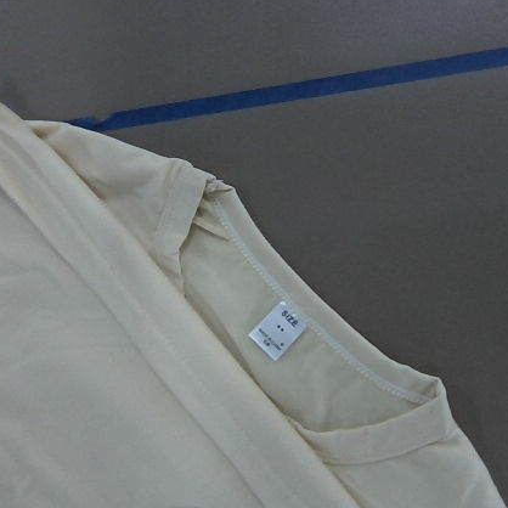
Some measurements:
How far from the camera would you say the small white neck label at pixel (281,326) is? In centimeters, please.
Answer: It's about 30.3 centimeters away.
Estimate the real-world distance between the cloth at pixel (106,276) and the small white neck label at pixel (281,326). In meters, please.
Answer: Straight line: 0.103 meters.
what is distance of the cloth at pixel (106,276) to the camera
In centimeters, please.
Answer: Close to 31.4 centimeters.
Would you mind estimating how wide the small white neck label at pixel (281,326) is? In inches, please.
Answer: About 1.0 inches across.
